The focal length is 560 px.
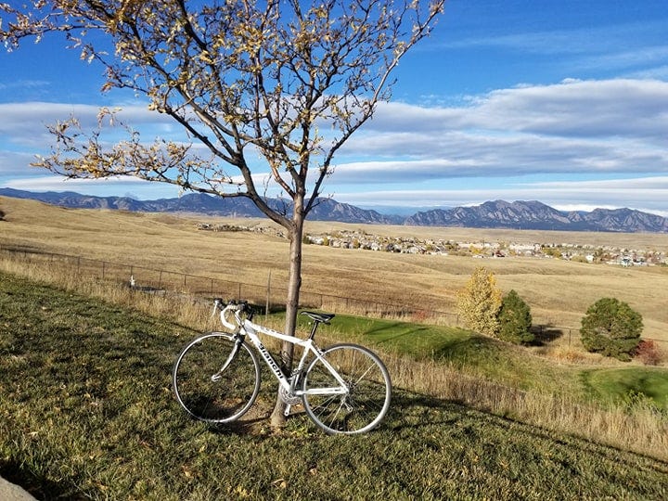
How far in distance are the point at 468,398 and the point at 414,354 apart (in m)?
11.1

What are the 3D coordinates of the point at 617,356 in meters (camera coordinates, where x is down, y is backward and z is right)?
(8.31, -43.56, 22.18)

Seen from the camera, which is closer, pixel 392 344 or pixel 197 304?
pixel 197 304

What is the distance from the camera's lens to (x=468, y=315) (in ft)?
159

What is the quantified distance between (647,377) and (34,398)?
74.9ft

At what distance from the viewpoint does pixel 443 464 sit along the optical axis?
19.7 feet

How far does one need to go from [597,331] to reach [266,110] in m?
46.0

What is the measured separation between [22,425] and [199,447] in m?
1.90

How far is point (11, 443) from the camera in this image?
5473 mm

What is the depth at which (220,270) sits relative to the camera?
65750 millimetres

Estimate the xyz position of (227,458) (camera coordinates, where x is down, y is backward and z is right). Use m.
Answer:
(2.13, -5.70, -1.09)

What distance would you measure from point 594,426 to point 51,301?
13.1m

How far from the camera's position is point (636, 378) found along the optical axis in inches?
878

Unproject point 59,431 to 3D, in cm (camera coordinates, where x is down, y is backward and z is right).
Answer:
(189, -580, -286)

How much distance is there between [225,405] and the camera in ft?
24.4

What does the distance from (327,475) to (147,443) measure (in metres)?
1.93

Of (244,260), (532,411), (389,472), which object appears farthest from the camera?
(244,260)

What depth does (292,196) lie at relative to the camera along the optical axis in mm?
7426

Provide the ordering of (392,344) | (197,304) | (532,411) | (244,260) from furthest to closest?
(244,260) → (392,344) → (197,304) → (532,411)

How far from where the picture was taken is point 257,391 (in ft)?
22.6

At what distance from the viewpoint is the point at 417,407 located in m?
8.27

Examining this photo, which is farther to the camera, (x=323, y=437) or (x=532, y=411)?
(x=532, y=411)
